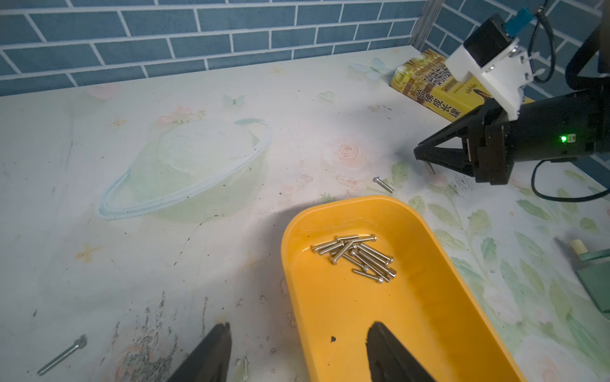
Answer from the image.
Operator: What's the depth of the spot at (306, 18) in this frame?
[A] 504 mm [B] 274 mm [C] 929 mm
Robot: [A] 504 mm
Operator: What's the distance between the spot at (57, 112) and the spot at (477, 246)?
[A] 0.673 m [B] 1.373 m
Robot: [A] 0.673 m
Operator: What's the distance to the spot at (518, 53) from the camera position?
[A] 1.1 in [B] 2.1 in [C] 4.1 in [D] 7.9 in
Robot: [D] 7.9 in
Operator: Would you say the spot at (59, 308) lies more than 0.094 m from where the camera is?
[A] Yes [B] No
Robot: [A] Yes
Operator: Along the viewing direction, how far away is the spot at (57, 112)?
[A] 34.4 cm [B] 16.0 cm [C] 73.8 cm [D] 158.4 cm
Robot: [A] 34.4 cm
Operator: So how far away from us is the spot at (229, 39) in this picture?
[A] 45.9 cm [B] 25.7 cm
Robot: [A] 45.9 cm
